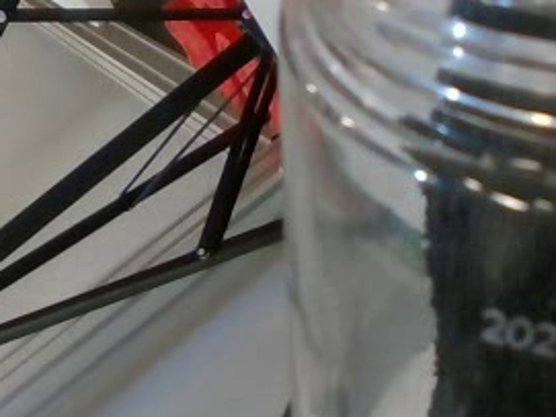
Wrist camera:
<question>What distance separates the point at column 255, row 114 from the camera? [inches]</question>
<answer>It's roughly 38.8 in from the lens.</answer>
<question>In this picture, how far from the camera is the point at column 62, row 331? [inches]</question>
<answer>Maybe 47.5 in.</answer>
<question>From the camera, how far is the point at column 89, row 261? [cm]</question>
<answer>The camera is 127.9 cm from the point at column 89, row 261.</answer>
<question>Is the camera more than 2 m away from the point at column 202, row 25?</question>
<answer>nope</answer>
